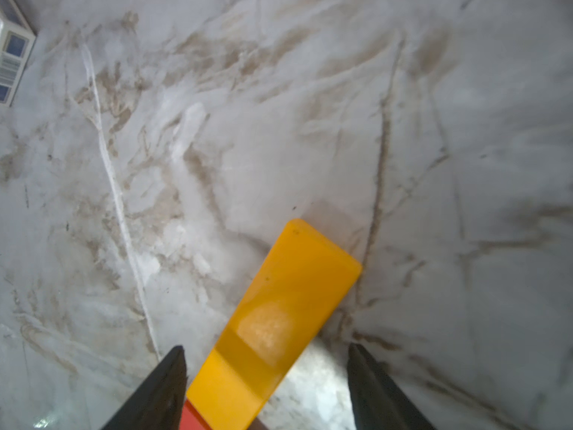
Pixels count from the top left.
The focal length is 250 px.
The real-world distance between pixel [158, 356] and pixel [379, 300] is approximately 12 cm.
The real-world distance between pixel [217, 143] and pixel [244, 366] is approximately 9 cm.
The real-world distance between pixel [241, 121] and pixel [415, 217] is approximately 8 cm.
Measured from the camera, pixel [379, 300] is 10 cm away.
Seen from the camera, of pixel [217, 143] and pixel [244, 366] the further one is pixel [217, 143].
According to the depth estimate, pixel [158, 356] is 14 cm from the camera.
